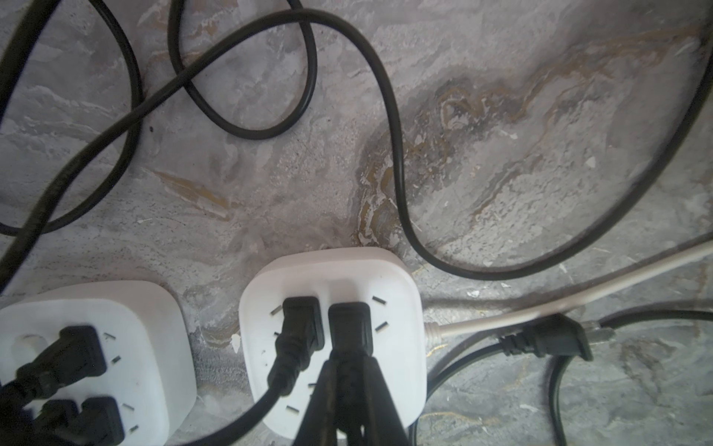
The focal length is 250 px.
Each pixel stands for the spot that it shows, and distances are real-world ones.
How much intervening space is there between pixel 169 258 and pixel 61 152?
3.32 inches

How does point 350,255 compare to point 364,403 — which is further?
point 350,255

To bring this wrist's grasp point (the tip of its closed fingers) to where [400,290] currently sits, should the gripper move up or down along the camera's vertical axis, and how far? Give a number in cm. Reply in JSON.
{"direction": "up", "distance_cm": 2.2}

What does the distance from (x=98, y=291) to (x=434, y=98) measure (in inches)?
8.41

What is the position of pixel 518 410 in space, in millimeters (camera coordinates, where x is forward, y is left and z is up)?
(166, -113, -113)

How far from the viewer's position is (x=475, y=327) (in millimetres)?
155

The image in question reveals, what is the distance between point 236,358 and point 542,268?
7.84 inches

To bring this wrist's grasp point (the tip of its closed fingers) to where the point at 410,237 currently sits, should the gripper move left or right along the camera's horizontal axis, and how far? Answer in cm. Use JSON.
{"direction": "right", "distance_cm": 3.6}

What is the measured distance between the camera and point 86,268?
160 millimetres

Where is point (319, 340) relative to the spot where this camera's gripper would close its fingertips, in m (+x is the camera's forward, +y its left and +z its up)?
(0.031, 0.015, -0.002)

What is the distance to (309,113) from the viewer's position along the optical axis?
0.461ft

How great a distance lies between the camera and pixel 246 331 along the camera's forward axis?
0.423 feet

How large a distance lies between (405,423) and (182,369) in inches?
5.40

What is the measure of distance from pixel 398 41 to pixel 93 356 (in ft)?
0.74

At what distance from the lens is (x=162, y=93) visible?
13.8cm

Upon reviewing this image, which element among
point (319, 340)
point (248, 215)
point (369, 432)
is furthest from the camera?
point (248, 215)

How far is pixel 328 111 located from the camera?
0.459 ft

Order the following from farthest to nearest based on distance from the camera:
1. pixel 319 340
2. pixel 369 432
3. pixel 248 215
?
pixel 248 215, pixel 319 340, pixel 369 432

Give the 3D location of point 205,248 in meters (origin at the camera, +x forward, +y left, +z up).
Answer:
(0.155, 0.090, -0.012)

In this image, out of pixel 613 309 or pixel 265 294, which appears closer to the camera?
pixel 265 294

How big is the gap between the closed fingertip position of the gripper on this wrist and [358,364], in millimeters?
4

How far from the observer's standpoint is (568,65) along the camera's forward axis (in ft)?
0.43

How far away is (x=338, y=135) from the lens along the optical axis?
0.14 meters

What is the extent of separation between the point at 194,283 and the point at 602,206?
0.25 metres

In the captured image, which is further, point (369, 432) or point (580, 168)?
point (580, 168)

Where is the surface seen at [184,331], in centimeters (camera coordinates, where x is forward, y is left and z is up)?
(15.9, 10.5, -6.2)

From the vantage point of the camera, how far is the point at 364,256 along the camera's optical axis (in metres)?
0.12
